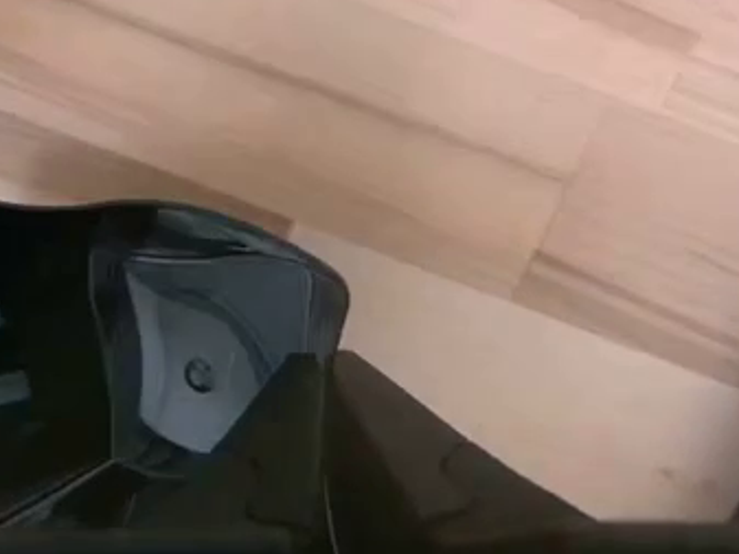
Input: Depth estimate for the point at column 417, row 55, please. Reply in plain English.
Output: 14.4 cm from the camera.
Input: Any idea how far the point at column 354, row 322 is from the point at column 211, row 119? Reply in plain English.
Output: 5.4 cm
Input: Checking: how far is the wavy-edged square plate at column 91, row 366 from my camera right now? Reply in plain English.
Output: Its depth is about 14.5 cm.
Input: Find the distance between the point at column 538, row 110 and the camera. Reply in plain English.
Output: 14.8 cm or so.
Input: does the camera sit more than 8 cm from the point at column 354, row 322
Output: Yes
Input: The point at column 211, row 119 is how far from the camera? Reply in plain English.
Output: I'd estimate 14.5 cm.
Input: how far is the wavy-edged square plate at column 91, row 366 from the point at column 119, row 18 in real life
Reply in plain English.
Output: Around 7.3 cm, point to point.
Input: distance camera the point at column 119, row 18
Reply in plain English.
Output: Close to 13.8 cm.
